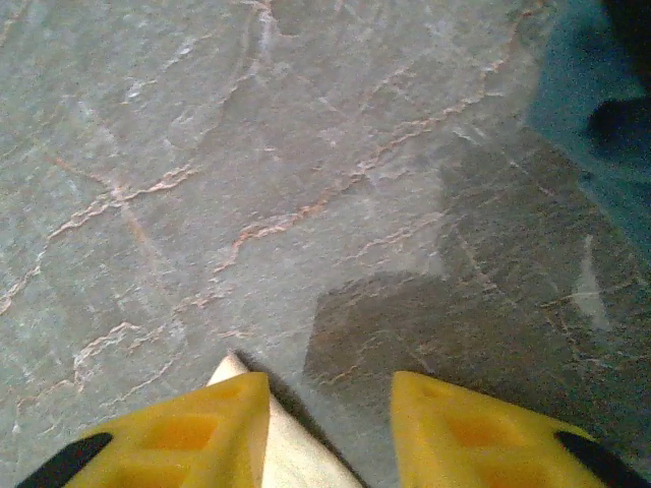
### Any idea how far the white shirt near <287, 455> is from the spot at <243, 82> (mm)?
99 mm

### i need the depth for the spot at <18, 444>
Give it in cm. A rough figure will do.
16 cm

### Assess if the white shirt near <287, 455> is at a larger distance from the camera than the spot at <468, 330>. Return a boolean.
true

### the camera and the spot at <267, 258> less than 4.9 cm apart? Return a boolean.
false

